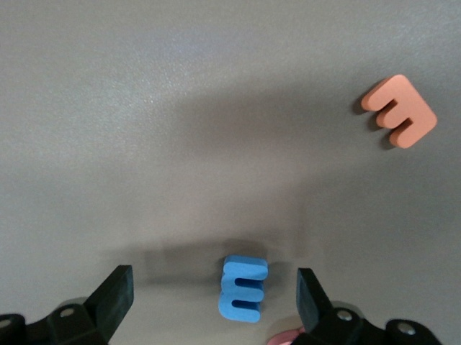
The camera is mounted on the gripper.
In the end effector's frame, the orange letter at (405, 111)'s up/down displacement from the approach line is 95 millimetres up.
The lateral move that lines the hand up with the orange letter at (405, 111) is 91 millimetres to the right.
